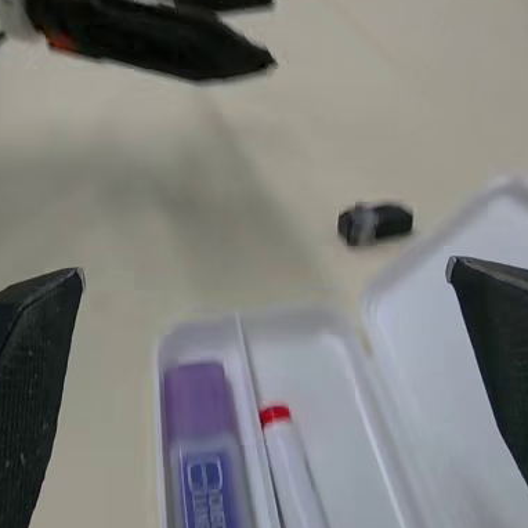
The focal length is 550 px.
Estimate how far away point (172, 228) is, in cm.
32.2
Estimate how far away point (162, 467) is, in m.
0.216
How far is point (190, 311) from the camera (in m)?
0.276
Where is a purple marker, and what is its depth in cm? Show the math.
Position in the image: (205, 459)
Endpoints: (169, 465), (243, 457)
Size in the image = √((243 - 169)² + (465 - 457)²) = 74 px
Actual size ≈ 2.8 cm
Distance = focal length · actual size / size in the image = 550 · 2.8 / 74 = 20.8 cm
